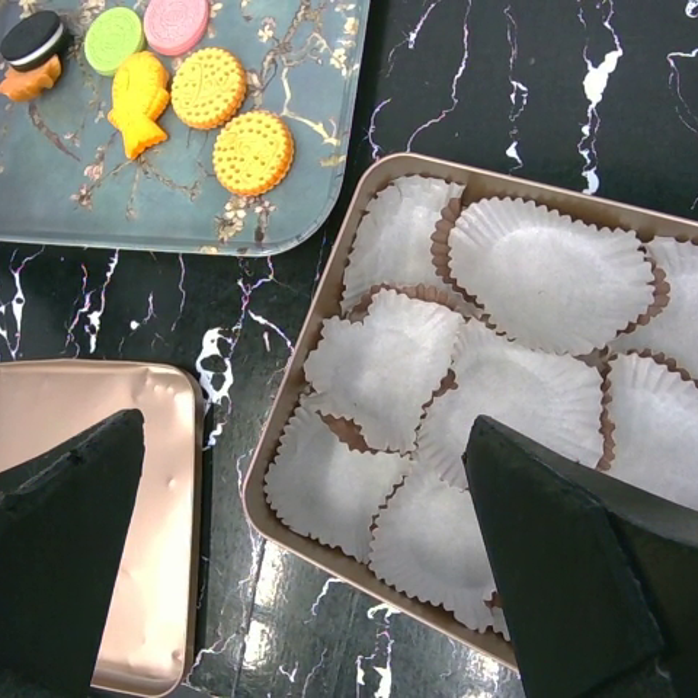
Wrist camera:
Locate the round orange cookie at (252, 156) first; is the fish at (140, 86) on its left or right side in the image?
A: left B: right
A
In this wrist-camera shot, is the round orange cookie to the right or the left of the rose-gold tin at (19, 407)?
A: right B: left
A
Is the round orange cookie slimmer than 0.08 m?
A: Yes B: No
A
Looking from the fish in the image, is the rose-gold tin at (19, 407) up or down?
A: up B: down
B
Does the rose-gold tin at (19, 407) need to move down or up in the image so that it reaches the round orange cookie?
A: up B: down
A
